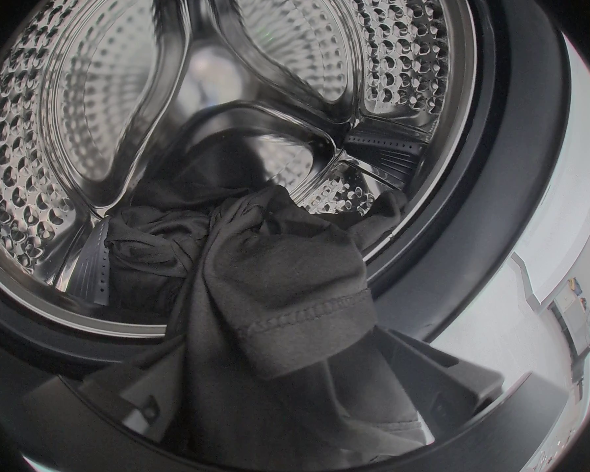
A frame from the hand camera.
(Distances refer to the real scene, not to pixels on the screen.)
- Find the distance between the spot at (x=189, y=226) and the spot at (x=204, y=150).
- About 10.6 centimeters, straight-line.
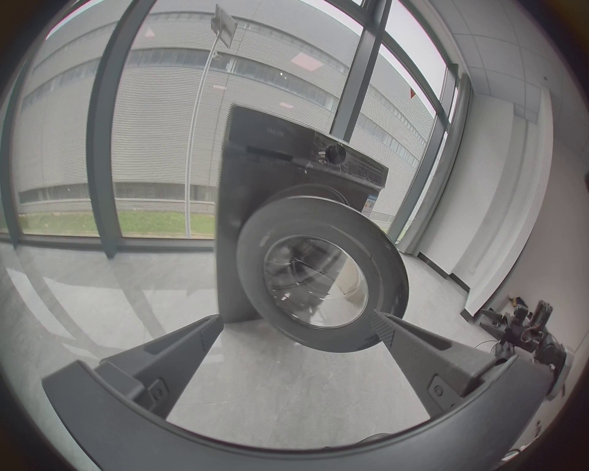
- Find the distance between the spot at (x=437, y=210) and the spot at (x=295, y=127).
- About 252.0 centimeters, straight-line.
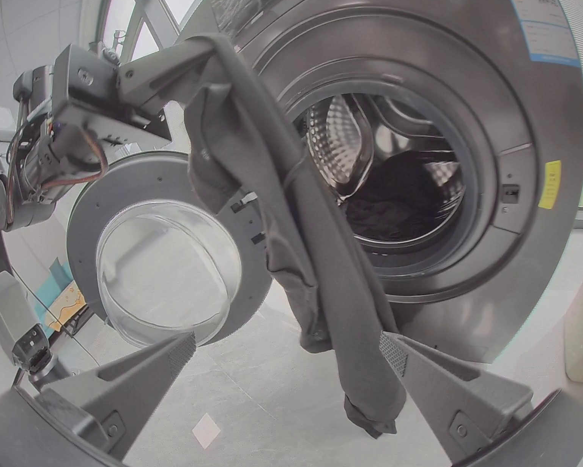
- Find the distance between the door at (x=137, y=180) and the dark load at (x=397, y=202).
- About 55.4 centimeters, straight-line.
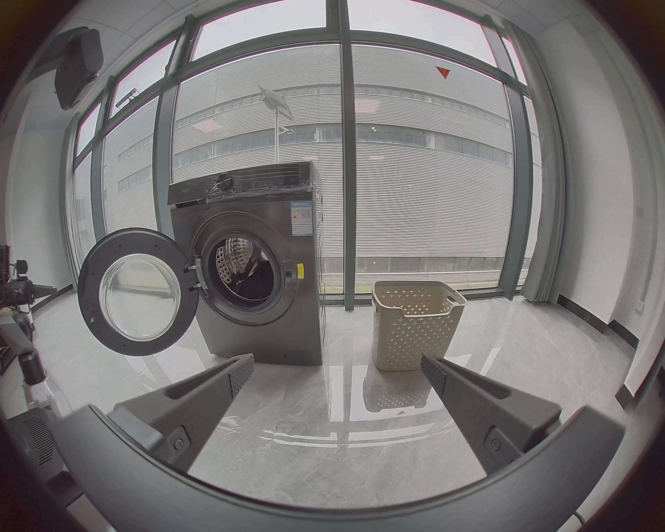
- Find the distance between the laundry basket at (x=412, y=325) and the spot at (x=231, y=144).
- About 153.2 centimeters, straight-line.
